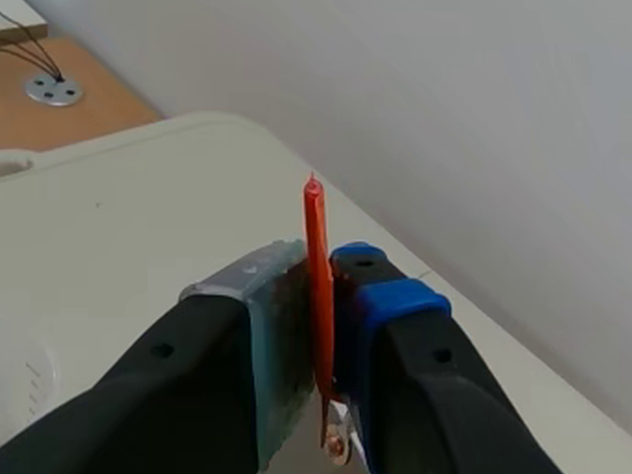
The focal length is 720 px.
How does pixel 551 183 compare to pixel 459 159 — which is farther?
pixel 459 159

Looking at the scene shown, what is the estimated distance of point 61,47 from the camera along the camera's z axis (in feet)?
3.626

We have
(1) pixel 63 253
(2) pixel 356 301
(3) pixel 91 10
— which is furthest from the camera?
(3) pixel 91 10

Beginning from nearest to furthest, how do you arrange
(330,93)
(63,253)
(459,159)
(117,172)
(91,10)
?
(63,253) → (117,172) → (459,159) → (330,93) → (91,10)

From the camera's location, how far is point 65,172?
0.599 meters

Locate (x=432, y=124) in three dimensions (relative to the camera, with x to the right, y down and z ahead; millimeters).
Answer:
(120, -116, 740)

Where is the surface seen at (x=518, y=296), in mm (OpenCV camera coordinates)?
(213, 62, 741)

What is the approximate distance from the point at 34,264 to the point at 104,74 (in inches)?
24.52

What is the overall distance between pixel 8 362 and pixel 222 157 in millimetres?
312

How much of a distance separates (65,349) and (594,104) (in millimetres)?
467

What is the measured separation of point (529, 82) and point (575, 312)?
0.232 m

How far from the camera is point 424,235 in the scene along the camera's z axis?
800mm

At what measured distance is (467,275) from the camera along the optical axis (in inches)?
30.59

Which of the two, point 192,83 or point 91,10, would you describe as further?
point 91,10

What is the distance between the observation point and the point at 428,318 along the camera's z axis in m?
0.100

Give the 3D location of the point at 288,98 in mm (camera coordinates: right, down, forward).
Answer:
(-31, -164, 869)

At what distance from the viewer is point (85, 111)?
101.1cm

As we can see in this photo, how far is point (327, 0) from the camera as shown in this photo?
0.779m

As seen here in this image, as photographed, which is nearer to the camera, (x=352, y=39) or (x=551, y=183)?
(x=551, y=183)

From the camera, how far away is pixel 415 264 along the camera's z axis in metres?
0.633

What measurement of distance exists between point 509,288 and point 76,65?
710mm

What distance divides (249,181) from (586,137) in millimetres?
305

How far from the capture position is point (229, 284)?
0.357ft
